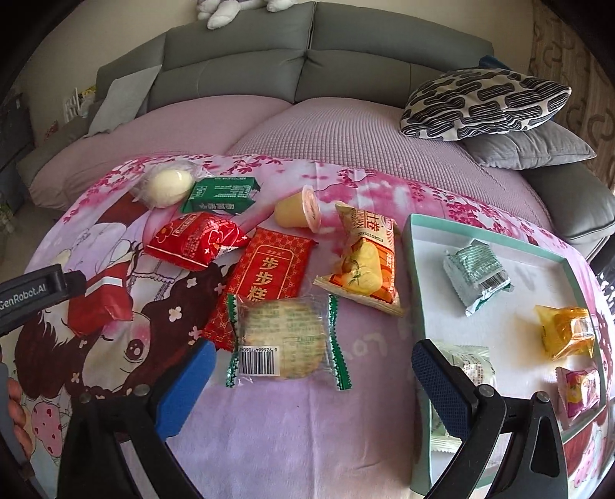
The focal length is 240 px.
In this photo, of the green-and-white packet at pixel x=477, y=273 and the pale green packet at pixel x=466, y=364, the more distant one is the green-and-white packet.
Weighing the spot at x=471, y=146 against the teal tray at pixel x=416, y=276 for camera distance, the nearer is the teal tray at pixel x=416, y=276.
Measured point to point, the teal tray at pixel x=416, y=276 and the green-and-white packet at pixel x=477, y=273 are 0.065 m apart.
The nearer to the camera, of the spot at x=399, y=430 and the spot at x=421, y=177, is the spot at x=399, y=430.
